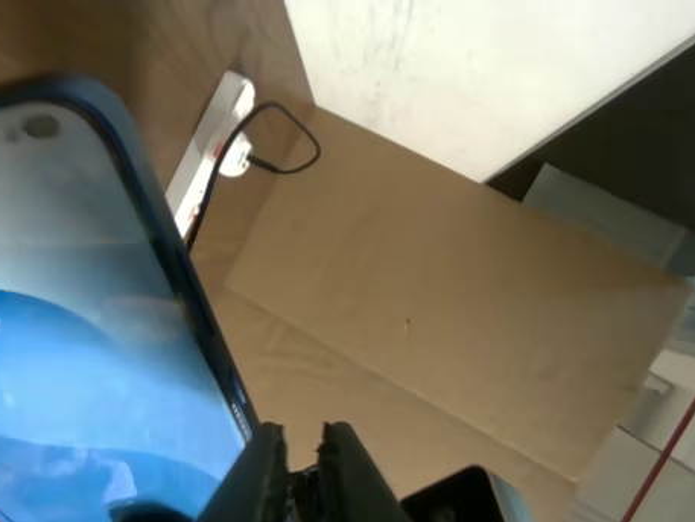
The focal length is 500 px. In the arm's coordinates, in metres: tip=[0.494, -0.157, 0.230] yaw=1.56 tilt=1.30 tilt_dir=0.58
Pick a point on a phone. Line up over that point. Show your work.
Phone: at (12, 326)
Where the gripper would land: (208, 403)
Error right in the picture ≈ -0.002 m
Error up in the picture ≈ 0.014 m
Picture right, in the arm's axes = (cos(yaw), sin(yaw)) = (cos(1.56), sin(1.56)) = (0.011, 1.000)
Picture up, in the arm's axes = (-sin(yaw), cos(yaw)) = (-1.000, 0.011)
Move = error right × picture right + error up × picture up = -0.002 × (0.011, 1.000) + 0.014 × (-1.000, 0.011) = (-0.014, -0.002) m
New position = tip + move = (0.494, -0.157) + (-0.014, -0.002) = (0.480, -0.159) m
Length of the move = √((-0.014)² + (-0.002)²) = 0.014 m
Already lined up (within 0.02 m)? 0.014 < 0.02, so yes
